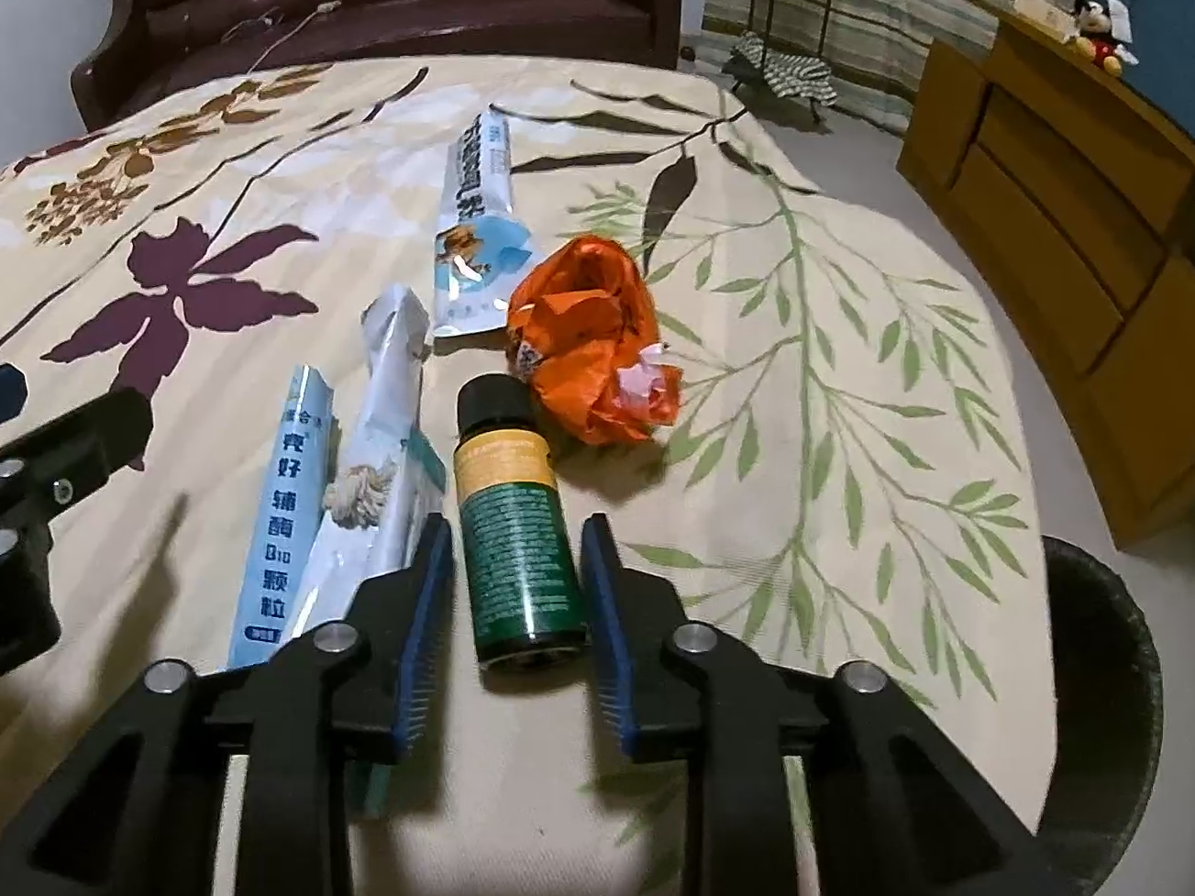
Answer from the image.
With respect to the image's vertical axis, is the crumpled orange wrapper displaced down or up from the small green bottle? up
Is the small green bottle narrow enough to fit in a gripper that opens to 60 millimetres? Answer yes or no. Yes.
